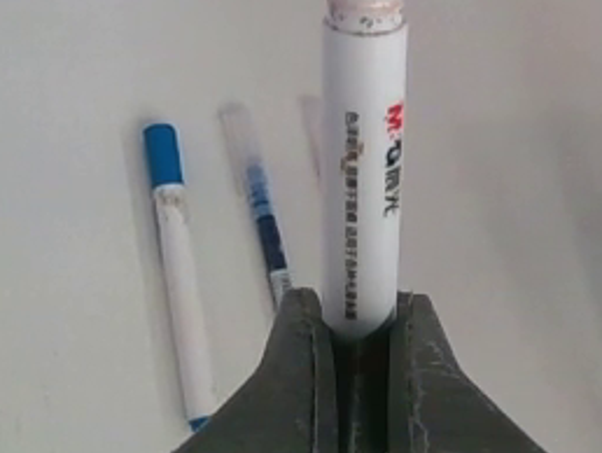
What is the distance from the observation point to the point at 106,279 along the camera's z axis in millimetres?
416

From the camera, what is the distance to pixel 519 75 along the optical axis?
51.7 centimetres

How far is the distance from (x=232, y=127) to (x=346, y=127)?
0.35 meters

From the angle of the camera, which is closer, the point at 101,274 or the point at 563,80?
the point at 101,274

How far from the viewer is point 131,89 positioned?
451 millimetres

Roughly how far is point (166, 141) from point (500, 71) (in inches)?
7.92

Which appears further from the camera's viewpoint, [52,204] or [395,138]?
[52,204]

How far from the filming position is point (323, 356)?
113mm

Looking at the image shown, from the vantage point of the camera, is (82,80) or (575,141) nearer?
(82,80)

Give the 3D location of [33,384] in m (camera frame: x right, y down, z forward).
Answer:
(-0.111, 0.066, 0.393)

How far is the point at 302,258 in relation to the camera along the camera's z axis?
1.452ft

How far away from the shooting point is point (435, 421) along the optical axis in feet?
0.30

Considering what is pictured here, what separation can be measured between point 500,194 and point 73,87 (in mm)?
226

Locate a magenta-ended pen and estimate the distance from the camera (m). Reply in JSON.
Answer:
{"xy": [367, 36], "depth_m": 0.101}

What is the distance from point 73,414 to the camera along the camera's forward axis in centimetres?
39.3

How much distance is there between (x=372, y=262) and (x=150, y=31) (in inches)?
14.70

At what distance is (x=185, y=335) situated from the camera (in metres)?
0.41

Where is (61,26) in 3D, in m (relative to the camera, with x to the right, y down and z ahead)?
(-0.117, -0.098, 0.453)
